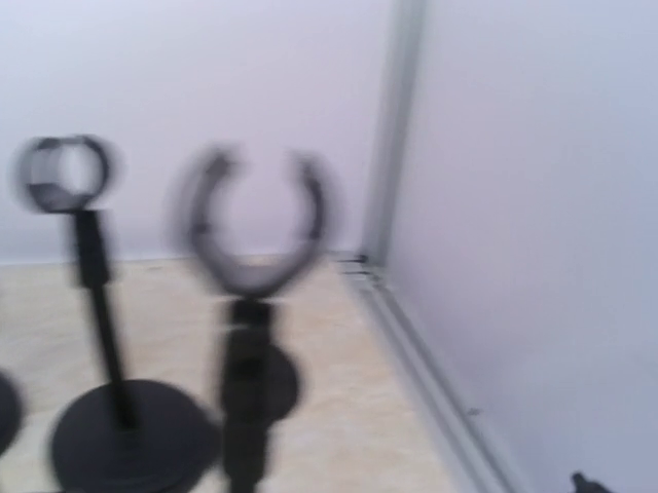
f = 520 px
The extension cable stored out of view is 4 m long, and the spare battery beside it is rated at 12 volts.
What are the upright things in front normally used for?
Holding something up
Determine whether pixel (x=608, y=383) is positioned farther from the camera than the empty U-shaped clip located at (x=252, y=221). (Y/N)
N
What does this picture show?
It shows black stands with round bases and open, empty clips on top, set on a beige surface near pale walls.
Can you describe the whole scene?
Black stands with empty curved clips stand on a beige, lightly patterned surface. Plain pale walls rise behind and to the right, with grey strips along the corner and the bottom of the right wall. The image is blurry, especially around the nearest stand.
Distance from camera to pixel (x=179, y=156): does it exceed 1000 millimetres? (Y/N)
N
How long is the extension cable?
The extension cable is 4 m long.
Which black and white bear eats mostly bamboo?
The giant panda eats mostly bamboo.
